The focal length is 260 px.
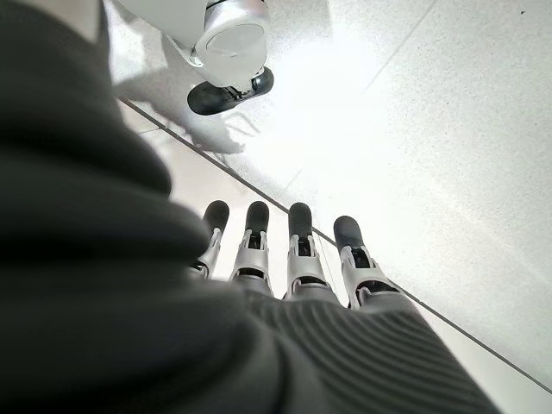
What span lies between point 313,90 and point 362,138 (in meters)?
0.163

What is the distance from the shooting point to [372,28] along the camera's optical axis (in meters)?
0.526

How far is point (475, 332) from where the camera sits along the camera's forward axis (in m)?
0.787

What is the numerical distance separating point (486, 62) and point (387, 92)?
0.208 meters

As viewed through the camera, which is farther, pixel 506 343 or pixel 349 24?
pixel 506 343

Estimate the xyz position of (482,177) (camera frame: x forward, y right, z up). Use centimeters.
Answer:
(62.5, 56.4, 8.0)

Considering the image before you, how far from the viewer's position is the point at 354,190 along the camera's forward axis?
0.660m

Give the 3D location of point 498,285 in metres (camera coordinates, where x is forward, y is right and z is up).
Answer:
(0.727, 0.704, -0.218)

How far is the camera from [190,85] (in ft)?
1.908

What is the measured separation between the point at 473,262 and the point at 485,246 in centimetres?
5.4

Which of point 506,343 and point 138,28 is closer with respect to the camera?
point 138,28

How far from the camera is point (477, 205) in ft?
2.137

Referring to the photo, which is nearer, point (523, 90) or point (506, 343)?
point (523, 90)

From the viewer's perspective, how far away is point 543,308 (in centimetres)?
74.0

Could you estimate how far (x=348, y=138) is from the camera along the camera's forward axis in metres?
0.615

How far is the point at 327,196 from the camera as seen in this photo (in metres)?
0.670

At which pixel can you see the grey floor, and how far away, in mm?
(431, 128), 595 mm

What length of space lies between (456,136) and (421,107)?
115mm
